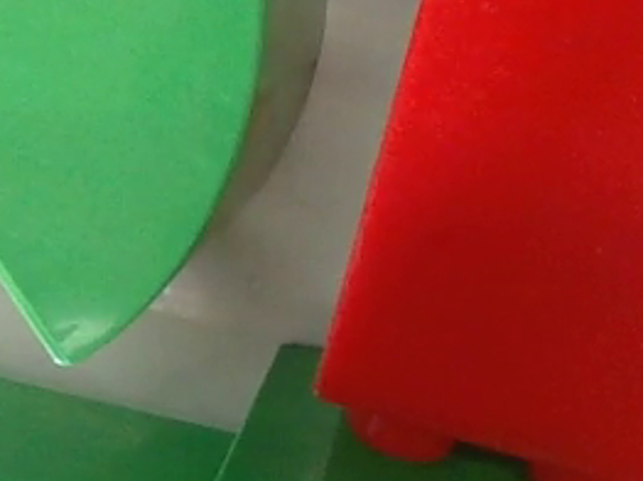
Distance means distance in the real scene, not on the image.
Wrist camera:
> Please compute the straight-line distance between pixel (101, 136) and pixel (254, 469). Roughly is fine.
Looks like 30 millimeters.
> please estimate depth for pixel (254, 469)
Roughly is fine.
Close to 81 millimeters.
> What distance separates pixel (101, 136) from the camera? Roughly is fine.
Depth: 70 millimeters.
